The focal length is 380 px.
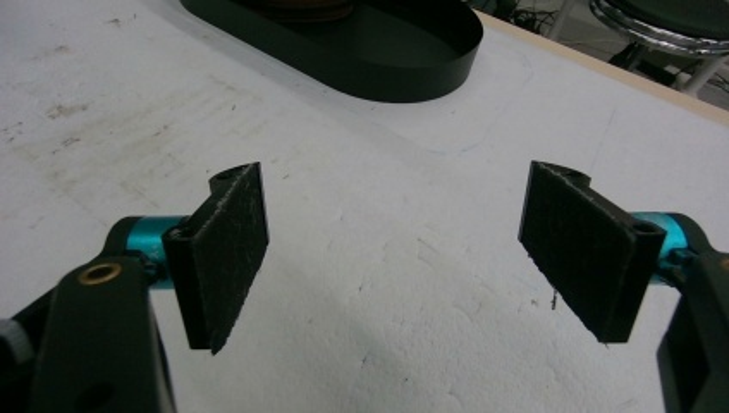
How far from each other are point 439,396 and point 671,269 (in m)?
0.104

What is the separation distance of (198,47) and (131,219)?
0.252 meters

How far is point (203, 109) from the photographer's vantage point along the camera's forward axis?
0.247 meters

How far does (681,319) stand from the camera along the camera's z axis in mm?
69

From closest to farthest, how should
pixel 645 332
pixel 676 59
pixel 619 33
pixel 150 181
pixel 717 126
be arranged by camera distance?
pixel 645 332 → pixel 150 181 → pixel 717 126 → pixel 619 33 → pixel 676 59

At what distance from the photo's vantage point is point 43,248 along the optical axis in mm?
173

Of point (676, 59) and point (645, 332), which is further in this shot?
point (676, 59)

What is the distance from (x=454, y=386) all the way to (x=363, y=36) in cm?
28.7

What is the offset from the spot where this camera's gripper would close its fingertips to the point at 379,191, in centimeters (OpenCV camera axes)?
(0.0, -1.5, 10.5)

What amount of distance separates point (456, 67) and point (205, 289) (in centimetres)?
24.6

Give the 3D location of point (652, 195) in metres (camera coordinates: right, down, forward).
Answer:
(0.187, -0.007, 0.241)

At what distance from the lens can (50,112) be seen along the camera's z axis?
230mm

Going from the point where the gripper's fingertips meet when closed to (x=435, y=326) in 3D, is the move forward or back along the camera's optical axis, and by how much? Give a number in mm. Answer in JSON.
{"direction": "forward", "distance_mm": 58}

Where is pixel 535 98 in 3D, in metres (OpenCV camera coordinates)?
(0.137, -0.085, 0.297)

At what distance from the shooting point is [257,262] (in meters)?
0.112

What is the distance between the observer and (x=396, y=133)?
25.2cm

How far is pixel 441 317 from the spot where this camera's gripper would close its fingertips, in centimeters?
8.0

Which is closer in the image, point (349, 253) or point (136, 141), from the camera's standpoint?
point (349, 253)

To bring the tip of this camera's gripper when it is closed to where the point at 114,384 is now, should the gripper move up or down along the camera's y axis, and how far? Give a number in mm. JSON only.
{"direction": "down", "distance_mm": 16}

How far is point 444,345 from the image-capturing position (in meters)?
0.165

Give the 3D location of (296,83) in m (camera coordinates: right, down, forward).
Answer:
(-0.050, -0.090, 0.275)

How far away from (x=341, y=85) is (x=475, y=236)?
0.477ft

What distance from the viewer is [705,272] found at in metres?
0.067

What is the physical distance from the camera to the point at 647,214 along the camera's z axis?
0.086 metres

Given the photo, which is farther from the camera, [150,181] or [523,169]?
[523,169]

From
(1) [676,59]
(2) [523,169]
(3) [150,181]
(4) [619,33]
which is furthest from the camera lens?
(1) [676,59]

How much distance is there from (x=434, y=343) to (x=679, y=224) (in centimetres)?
10.7
